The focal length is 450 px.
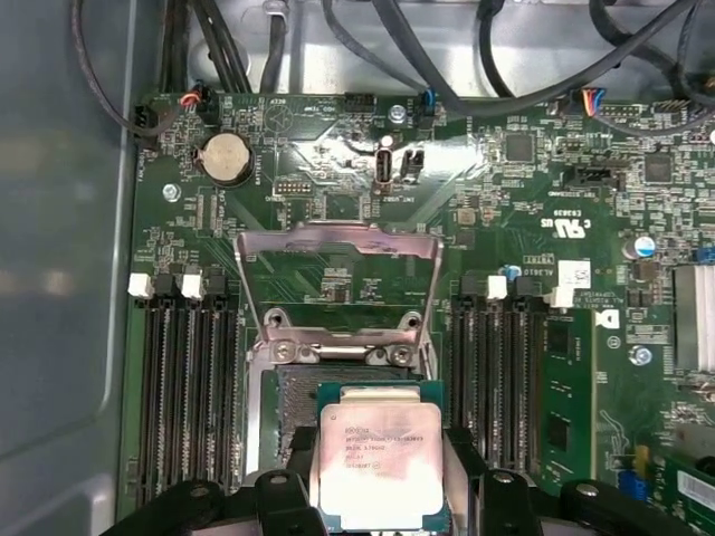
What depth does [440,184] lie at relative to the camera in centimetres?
18.5

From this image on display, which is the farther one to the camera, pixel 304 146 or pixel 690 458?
pixel 304 146

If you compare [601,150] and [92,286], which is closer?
[92,286]

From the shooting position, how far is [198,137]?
18.8 centimetres

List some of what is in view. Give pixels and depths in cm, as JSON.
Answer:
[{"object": "cpu cover", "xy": [335, 232], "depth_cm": 18.3}]

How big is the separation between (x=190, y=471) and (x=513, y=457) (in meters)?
0.128

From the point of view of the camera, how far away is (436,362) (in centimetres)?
17.8

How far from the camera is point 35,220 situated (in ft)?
0.441

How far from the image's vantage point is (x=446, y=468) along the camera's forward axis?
0.482 feet

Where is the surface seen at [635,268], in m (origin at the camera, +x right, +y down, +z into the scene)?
(0.115, -0.002, 0.180)

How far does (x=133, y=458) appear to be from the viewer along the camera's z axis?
0.582 ft

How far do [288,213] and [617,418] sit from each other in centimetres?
15.7

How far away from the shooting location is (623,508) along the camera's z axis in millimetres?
100

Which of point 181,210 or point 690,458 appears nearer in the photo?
point 690,458

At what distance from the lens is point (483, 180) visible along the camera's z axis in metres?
0.185

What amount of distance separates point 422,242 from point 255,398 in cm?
9.2

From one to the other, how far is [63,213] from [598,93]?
0.197 m

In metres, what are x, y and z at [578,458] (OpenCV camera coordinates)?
(0.076, 0.063, 0.149)
